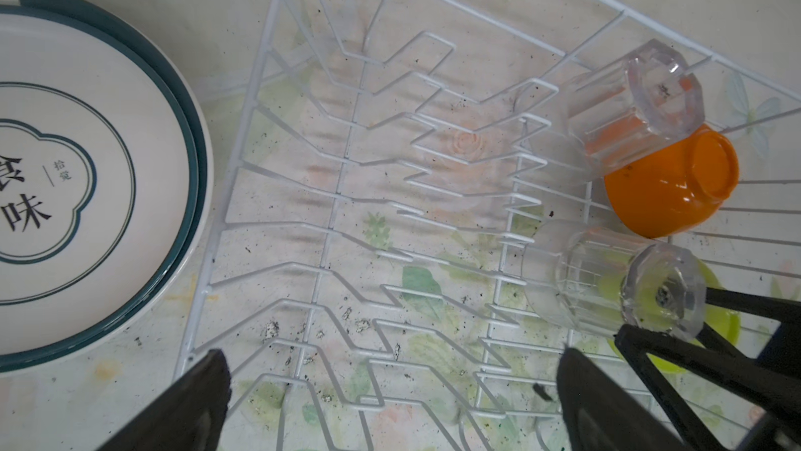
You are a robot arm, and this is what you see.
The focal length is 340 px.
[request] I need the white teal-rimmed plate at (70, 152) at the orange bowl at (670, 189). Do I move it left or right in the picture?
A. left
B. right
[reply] B. right
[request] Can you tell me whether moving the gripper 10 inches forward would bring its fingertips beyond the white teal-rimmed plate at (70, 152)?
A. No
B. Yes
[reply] B. Yes
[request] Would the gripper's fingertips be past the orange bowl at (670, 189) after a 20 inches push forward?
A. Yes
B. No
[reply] A. Yes
